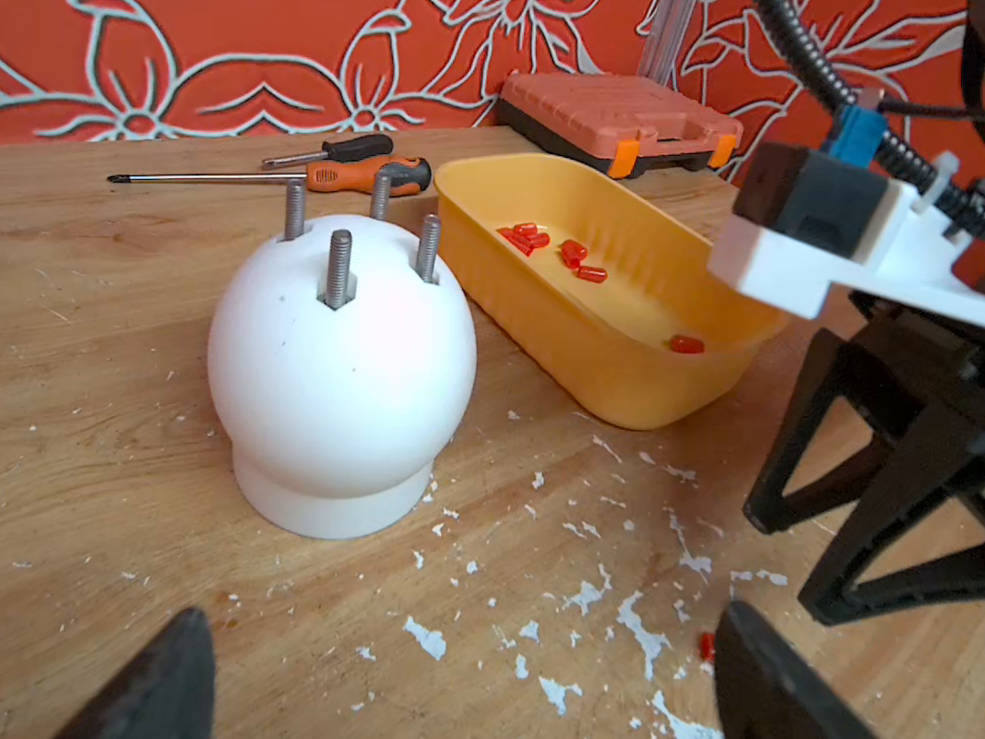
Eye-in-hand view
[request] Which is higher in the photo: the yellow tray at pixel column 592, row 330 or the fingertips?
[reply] The yellow tray at pixel column 592, row 330
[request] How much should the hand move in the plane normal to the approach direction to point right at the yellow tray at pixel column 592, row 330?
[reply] Right 0.075m, then down 0.090m
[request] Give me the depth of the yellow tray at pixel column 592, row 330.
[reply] 0.347m
